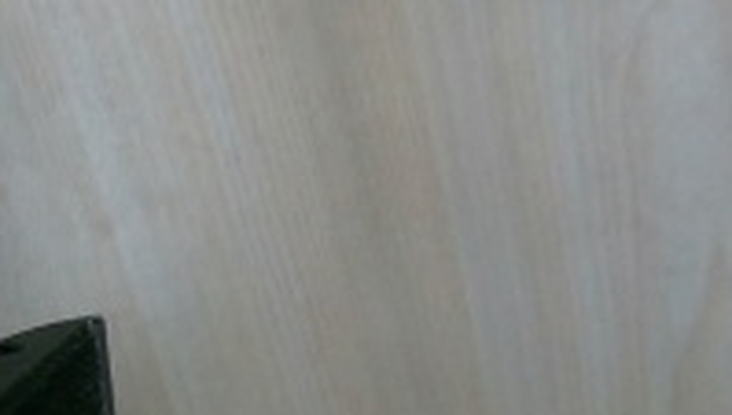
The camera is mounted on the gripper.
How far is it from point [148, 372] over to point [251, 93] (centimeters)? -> 7.6
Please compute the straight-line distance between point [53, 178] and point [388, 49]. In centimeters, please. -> 8.6
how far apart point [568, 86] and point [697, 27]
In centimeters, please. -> 3.5
